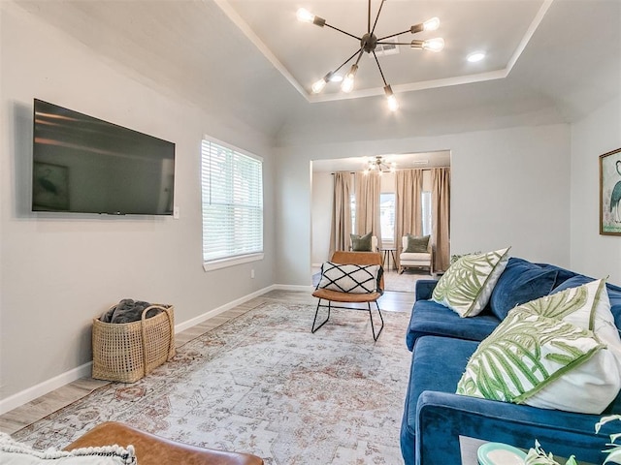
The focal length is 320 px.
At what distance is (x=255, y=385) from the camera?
7.12 feet

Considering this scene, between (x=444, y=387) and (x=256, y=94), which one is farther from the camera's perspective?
(x=256, y=94)

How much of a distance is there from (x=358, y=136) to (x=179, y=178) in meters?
2.77

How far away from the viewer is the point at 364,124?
4.71 meters

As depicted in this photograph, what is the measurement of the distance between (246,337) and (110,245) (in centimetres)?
145

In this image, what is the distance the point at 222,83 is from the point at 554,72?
3.46 metres

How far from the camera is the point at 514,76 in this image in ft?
11.5

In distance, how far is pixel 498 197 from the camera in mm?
4273

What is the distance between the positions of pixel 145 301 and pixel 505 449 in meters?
2.74

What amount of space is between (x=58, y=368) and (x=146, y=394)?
2.20 feet

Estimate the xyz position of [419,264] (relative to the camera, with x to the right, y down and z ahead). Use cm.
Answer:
(242, 72, 702)

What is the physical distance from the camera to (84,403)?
1959mm

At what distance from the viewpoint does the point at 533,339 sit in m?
0.94

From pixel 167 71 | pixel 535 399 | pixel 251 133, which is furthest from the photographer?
pixel 251 133

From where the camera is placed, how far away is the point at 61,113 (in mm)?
2010

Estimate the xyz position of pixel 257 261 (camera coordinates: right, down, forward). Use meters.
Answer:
(-0.80, 0.43, 4.80)

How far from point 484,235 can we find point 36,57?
16.0 feet

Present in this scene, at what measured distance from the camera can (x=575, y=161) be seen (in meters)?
3.87

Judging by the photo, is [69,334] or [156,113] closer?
[69,334]

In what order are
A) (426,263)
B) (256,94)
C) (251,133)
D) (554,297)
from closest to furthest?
(554,297)
(256,94)
(251,133)
(426,263)

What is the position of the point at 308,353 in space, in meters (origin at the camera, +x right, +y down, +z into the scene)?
(-0.02, 1.03, 2.71)

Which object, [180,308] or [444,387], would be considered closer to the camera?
[444,387]

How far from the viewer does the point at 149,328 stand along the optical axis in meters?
2.32
